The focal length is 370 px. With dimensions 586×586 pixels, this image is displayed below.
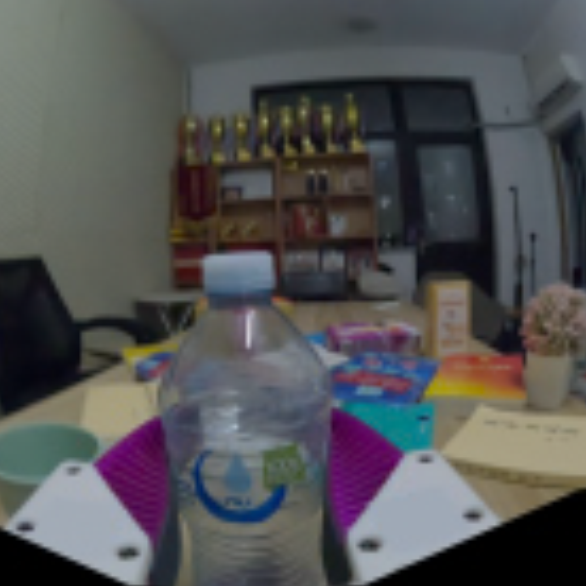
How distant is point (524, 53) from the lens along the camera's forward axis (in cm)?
280.6

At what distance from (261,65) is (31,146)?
257.9 centimetres

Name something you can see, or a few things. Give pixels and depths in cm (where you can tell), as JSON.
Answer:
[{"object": "clear plastic water bottle", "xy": [244, 426]}, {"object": "wooden board", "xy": [528, 443], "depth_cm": 31.4}, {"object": "black office chair", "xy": [44, 329], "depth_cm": 133.2}, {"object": "light green bowl", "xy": [40, 456], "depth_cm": 19.3}]

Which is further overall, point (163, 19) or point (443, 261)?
point (443, 261)

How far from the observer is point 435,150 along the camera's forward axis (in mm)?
3301

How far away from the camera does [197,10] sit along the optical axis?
90.50 inches

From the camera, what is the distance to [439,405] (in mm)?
462

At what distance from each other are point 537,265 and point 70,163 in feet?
13.85

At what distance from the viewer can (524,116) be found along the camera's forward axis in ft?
10.08

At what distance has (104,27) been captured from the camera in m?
1.86

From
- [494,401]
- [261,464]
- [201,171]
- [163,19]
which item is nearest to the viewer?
[261,464]

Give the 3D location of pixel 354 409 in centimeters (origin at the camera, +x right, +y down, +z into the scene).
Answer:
(8.4, 15.6, 47.4)

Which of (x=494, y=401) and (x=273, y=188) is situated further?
(x=273, y=188)

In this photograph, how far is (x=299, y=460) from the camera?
10.2cm

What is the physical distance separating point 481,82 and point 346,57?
150.5 centimetres

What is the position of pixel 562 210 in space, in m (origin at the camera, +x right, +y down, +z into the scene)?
(2.945, -0.785, 3.090)

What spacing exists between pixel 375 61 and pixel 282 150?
4.690 feet

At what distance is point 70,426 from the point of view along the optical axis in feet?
0.66
